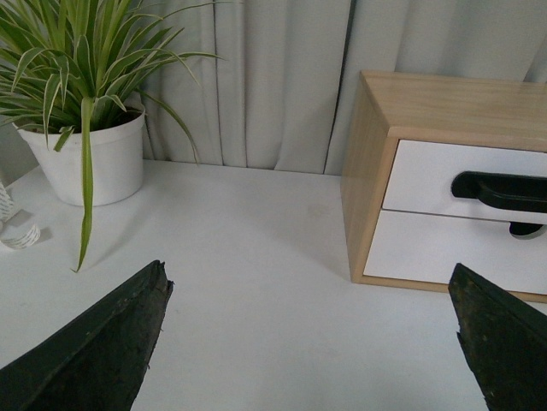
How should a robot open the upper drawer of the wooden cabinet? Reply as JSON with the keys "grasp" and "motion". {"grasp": "the black handle", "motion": "pull gently straight outward"}
Calculate the distance from the drawer located at <427, 175> to the white pot located at <118, 163>. In cm, please. Leave out the unit. 43.9
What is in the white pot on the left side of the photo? A leafy green plant
How much greater is the camera distance to the white pot located at <118, 163> than to the drawer located at <427, 175> (cm)? Leave out the unit. 18.5
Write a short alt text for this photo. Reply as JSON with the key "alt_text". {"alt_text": "A leafy potted plant and a small wooden cabinet with white drawers on a white surface, in front of a pale curtain"}
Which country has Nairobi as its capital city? Nairobi is the capital of Kenya.
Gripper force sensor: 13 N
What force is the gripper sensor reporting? The gripper force sensor reports 13 N.
